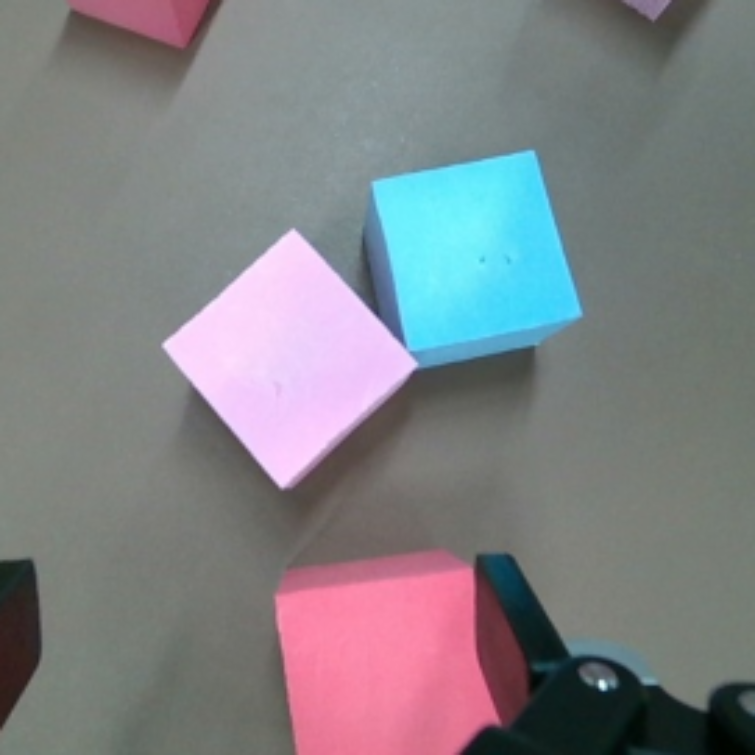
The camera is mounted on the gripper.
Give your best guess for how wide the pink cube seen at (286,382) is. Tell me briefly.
The pink cube seen at (286,382) is roughly 2.3 inches across.
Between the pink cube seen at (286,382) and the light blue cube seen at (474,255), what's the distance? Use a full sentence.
The light blue cube seen at (474,255) lies at a distance from the pink cube seen at (286,382) of about 3.0 inches.
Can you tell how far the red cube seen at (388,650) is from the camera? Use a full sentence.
The red cube seen at (388,650) has a depth from the camera of 8.8 inches.
